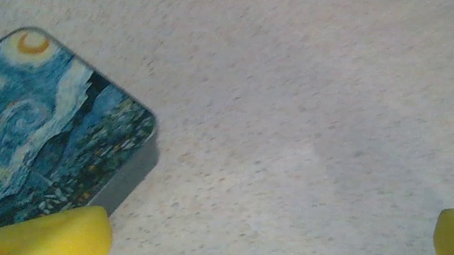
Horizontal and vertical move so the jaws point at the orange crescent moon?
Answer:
Left 176mm, then up 2mm
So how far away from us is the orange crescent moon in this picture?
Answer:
232mm
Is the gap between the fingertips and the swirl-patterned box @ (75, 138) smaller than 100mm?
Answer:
No
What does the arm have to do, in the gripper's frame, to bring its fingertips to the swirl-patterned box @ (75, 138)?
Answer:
Left 128mm, then down 44mm, then forward 110mm
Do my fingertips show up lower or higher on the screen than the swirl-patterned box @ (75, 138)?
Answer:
Lower
